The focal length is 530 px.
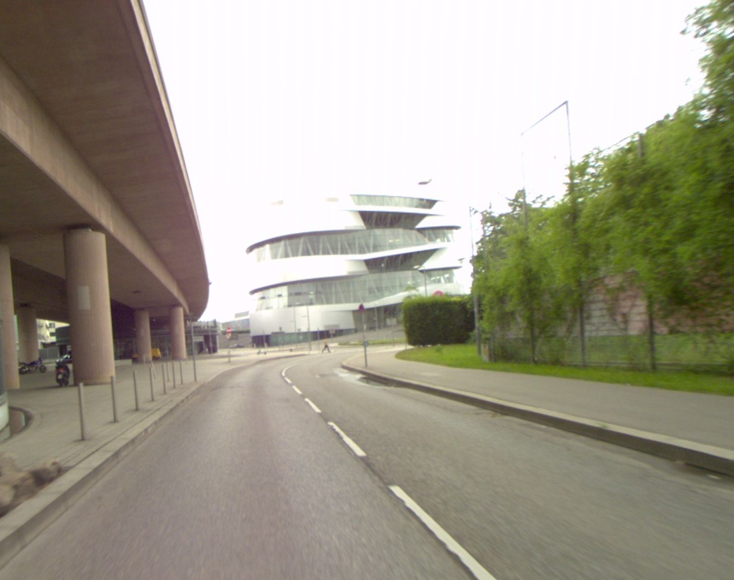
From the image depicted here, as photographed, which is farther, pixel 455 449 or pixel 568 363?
pixel 568 363

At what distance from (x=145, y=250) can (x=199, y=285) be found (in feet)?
122

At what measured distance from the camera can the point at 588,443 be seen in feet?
26.7

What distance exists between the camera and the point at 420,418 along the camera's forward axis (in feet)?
38.0

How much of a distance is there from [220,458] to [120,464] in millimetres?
1436

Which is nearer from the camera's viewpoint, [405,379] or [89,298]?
[405,379]

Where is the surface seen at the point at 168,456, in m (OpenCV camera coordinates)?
(-3.09, 2.54, 7.49)

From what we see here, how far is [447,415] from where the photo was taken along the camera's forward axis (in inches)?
467

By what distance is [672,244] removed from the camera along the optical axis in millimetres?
13624

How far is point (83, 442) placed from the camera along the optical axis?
7.29 meters

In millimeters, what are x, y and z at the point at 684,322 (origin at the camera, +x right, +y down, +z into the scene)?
(6794, 845, 13679)

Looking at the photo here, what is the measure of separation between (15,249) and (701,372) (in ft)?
95.7

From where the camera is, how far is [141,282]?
45.0m

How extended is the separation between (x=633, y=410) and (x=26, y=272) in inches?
2078

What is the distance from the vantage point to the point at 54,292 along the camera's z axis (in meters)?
58.0

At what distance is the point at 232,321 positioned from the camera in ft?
141

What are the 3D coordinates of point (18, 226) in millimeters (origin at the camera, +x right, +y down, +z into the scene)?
(-15938, -3047, 21737)

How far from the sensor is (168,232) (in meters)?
37.7

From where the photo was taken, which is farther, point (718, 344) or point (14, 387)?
point (14, 387)

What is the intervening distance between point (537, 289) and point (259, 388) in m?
9.98

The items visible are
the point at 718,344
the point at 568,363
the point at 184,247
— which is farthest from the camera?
the point at 184,247

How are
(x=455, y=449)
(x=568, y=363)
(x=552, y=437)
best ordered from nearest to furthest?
(x=455, y=449), (x=552, y=437), (x=568, y=363)

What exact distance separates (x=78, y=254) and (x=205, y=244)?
22817 millimetres
